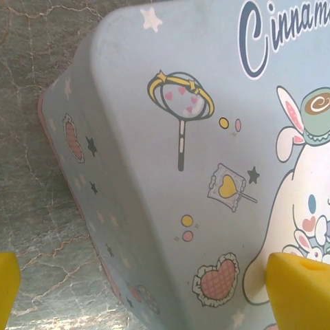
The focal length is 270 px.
What left-right shift would put the TCP in line with the pastel-blue cartoon tin located at (195,173), in m?
It comes to 0.015m to the right.
Please report the distance between the lens and the pastel-blue cartoon tin located at (195,173). In m, please.
Roughly 0.074m from the viewpoint.
